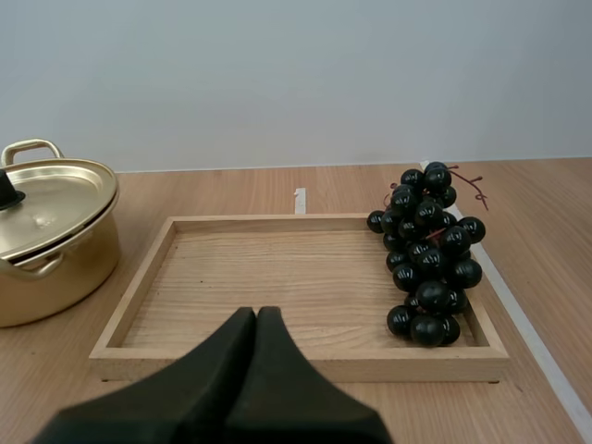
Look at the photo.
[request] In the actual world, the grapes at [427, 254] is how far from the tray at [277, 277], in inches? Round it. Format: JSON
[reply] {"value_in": 5}
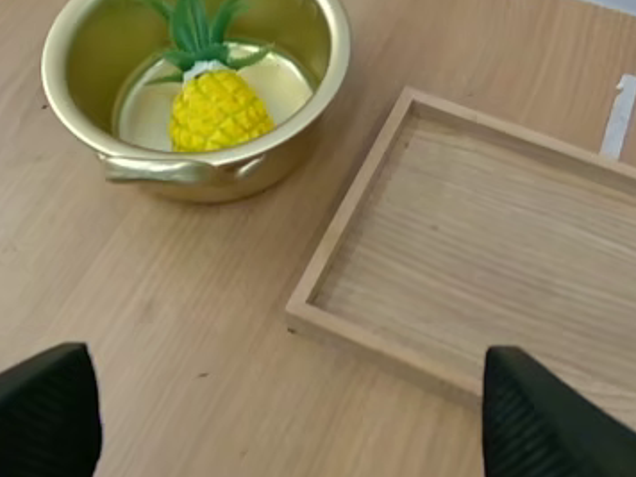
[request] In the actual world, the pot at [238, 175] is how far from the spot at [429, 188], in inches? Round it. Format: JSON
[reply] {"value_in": 4}
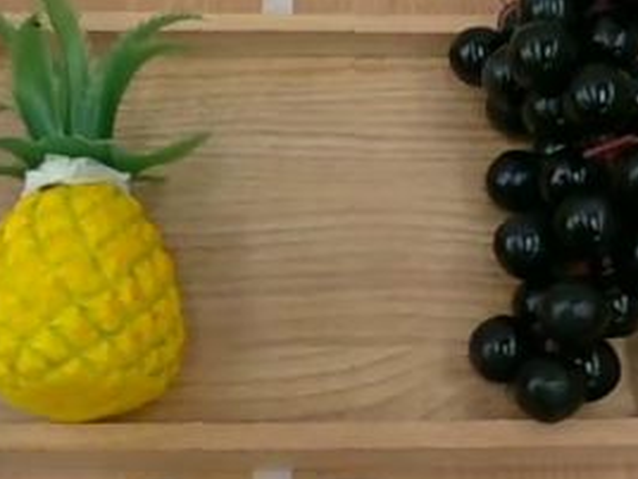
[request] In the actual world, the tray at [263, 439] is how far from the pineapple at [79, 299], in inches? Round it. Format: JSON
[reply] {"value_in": 3}
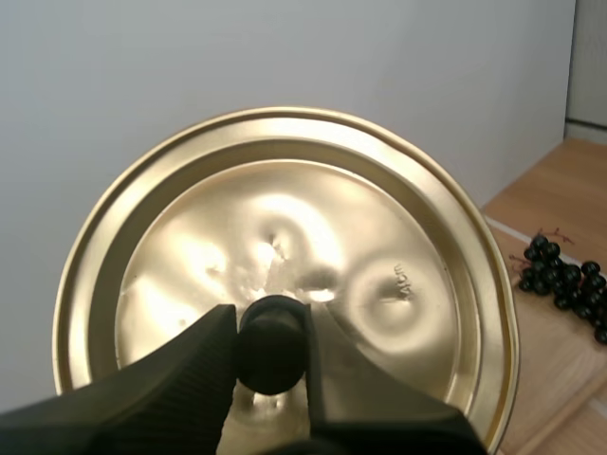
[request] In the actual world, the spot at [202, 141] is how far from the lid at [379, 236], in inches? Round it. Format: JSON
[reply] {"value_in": 3}
